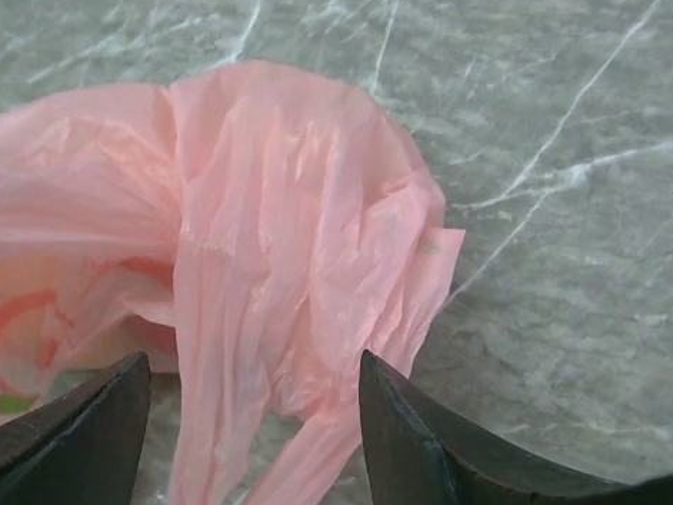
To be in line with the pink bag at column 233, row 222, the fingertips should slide 1 centimeter left.
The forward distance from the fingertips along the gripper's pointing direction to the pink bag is 9 centimeters.
